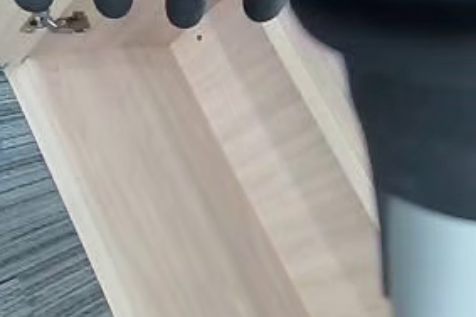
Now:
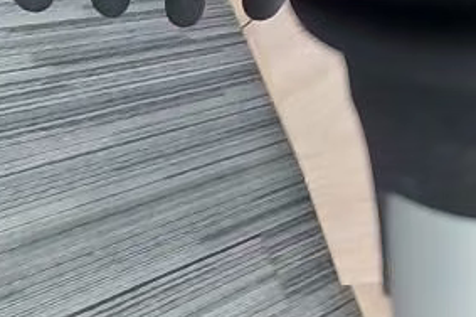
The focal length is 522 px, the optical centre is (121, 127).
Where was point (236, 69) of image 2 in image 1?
out of view
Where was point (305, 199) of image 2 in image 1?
[66, 236]
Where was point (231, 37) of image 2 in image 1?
out of view
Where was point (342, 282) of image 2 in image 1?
[108, 315]
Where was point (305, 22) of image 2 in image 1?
on the gripper
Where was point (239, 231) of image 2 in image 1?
out of view
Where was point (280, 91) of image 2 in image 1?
[37, 127]
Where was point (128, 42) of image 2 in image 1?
out of view
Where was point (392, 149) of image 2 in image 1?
on the gripper
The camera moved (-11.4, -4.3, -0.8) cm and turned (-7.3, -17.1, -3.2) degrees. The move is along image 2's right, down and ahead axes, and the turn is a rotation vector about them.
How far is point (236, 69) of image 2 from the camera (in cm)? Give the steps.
Same point in image 1: out of view, so can't triangulate
Estimated depth ≈ 71.4 cm
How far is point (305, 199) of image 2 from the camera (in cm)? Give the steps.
Same point in image 1: (66, 236)
Lens distortion: small
Corrected for the turn = (66, 236) rotated by (7.3, 17.1, 3.2) degrees = (219, 170)
Disparity in x = 219 - 305 = -86 px
Pixels from centre = 219 - 121 = 98 px
Depth = (focal length · move right - pixels from centre · move ahead) / disparity = (522 · (-11.4) - 98 · (-0.8)) / (-86) = (-5950.8 - (-78.4)) / (-86) = -5872.4 / (-86) = 68.3 cm
